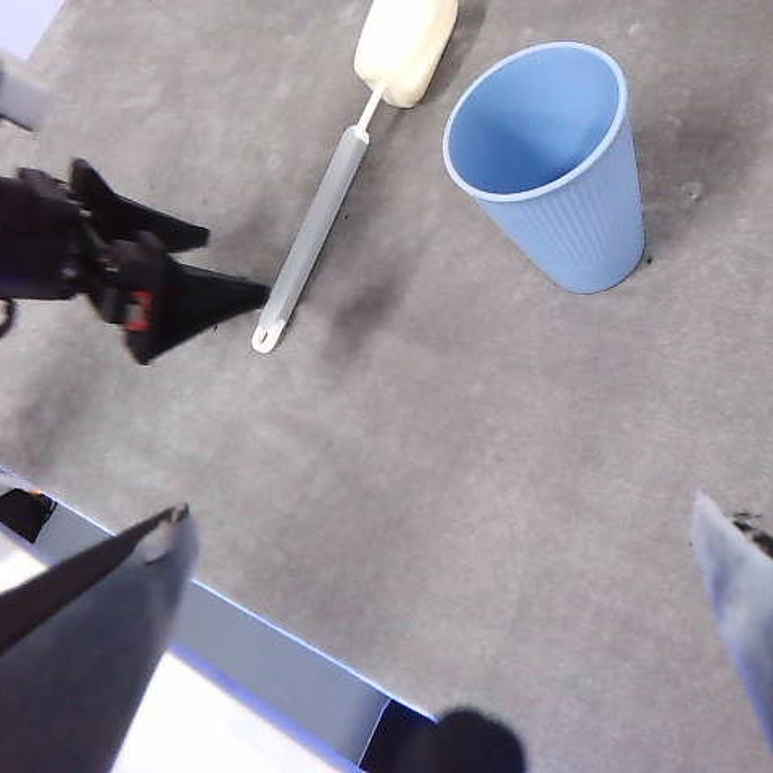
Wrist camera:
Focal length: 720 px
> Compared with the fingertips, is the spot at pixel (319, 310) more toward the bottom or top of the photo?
The spot at pixel (319, 310) is closer to the top edge than the fingertips.
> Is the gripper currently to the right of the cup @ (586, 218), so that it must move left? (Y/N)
N
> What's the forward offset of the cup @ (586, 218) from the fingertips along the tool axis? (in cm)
21.0cm or so.
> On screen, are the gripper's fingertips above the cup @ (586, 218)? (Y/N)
N.
